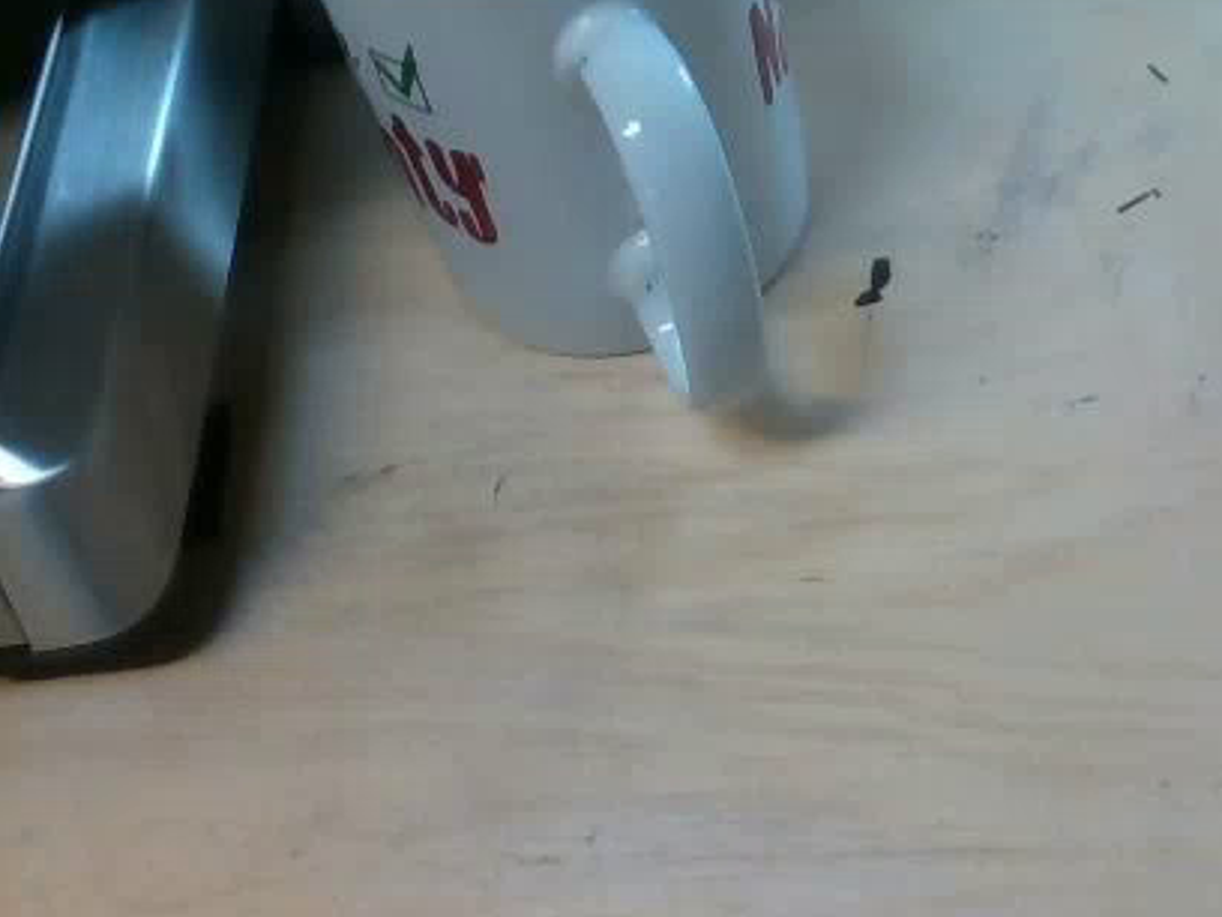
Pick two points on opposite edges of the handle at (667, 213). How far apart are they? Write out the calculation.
Real size ≈ 7.0 cm
Endpoints: (616, 3), (714, 405)
Apparent size = √((714 − 616)² + (405 − 3)²) = 414 px
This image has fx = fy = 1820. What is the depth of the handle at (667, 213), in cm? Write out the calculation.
Depth = focal length × real size / apparent size = 1820 × 7.0 / 414 = 30.8 cm
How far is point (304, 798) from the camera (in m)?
0.330
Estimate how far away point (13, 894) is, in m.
0.329
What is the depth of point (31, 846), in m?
0.334
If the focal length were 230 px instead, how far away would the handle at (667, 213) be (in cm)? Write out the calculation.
Depth = focal length × real size / apparent size = 230 × 7.0 / 414 = 3.9 cm
